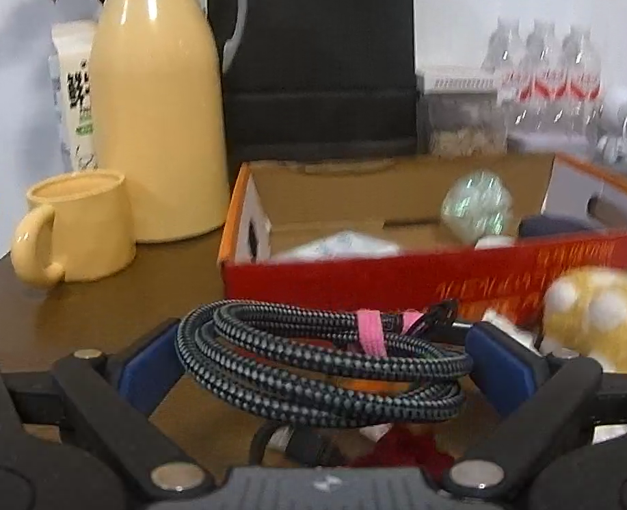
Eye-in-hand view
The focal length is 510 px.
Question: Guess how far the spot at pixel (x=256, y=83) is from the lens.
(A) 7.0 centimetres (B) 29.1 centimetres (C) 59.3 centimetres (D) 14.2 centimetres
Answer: C

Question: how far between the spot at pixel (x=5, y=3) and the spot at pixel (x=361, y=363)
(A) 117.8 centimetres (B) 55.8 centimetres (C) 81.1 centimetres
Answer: C

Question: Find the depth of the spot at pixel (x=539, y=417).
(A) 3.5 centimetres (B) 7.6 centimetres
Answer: B

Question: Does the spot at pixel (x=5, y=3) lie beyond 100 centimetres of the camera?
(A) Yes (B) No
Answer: B

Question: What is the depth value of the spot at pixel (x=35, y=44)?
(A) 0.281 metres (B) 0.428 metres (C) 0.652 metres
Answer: C

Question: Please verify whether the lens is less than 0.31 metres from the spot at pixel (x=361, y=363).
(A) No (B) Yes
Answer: B

